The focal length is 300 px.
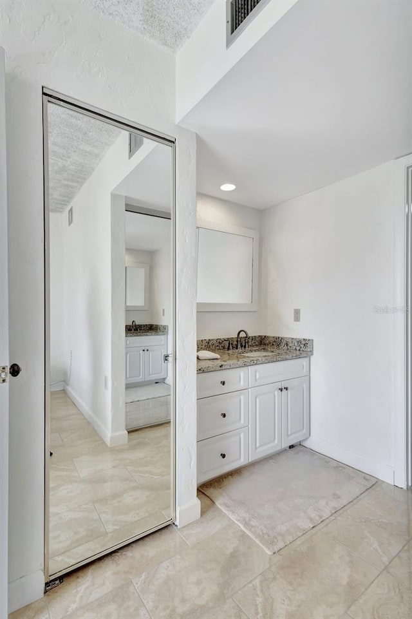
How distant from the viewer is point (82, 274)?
4.79 ft

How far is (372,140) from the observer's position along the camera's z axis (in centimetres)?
188

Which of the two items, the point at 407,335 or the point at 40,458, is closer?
the point at 40,458

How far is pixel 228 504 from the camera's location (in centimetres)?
189

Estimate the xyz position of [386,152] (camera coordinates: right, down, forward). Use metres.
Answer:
(1.24, -1.07, 2.04)

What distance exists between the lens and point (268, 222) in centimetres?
313

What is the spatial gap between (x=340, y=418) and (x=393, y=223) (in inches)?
61.7

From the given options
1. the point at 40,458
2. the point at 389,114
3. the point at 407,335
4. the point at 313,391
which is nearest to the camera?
the point at 40,458

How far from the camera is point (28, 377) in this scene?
1.25m

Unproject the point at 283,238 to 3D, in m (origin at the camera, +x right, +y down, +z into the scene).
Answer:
(0.77, -0.70, 2.96)

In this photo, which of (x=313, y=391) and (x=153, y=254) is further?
(x=313, y=391)

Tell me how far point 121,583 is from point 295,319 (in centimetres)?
225

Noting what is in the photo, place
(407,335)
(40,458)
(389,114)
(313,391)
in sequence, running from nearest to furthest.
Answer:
(40,458) < (389,114) < (407,335) < (313,391)

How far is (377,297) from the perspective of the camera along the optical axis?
2232 millimetres

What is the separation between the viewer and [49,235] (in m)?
1.32

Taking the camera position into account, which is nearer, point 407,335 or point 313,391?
point 407,335

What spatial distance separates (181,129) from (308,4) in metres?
0.85

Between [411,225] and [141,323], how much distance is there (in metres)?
1.96

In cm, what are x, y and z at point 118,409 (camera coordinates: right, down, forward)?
(-46, 53, 158)

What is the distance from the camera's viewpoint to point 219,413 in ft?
6.79

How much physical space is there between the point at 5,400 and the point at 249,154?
2.00 meters

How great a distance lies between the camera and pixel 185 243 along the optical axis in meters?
1.74

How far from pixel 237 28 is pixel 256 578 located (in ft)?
7.96
